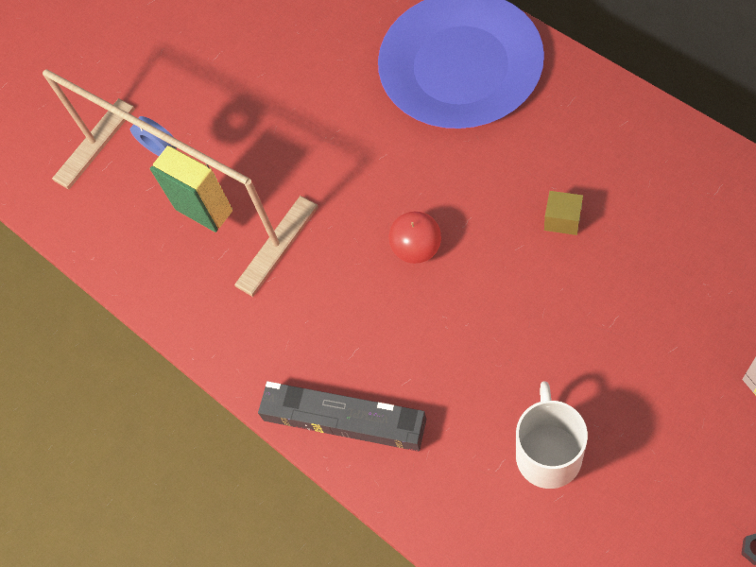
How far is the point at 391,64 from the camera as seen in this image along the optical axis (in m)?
1.56

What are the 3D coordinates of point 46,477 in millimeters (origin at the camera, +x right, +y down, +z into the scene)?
(-702, 412, 2230)

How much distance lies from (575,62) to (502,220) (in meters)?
0.28

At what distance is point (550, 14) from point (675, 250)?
621mm

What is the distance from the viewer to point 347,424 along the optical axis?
4.311ft

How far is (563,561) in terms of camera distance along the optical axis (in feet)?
4.11

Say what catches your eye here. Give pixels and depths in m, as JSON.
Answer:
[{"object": "block", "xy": [563, 213], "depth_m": 1.394}, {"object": "sponge", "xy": [192, 188], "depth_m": 1.338}]

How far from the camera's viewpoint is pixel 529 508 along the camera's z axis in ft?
4.21

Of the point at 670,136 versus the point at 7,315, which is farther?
the point at 7,315

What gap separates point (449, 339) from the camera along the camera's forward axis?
1384 mm

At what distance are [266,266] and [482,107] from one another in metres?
0.39

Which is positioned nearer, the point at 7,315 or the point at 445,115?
the point at 445,115

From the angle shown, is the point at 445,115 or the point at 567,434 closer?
the point at 567,434

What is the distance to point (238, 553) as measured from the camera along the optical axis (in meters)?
2.12

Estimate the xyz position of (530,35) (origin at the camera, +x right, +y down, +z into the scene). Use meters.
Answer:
(0.224, -0.364, 1.545)

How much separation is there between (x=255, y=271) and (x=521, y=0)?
2.524 feet

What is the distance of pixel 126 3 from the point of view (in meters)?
1.68

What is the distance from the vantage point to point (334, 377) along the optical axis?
4.532ft
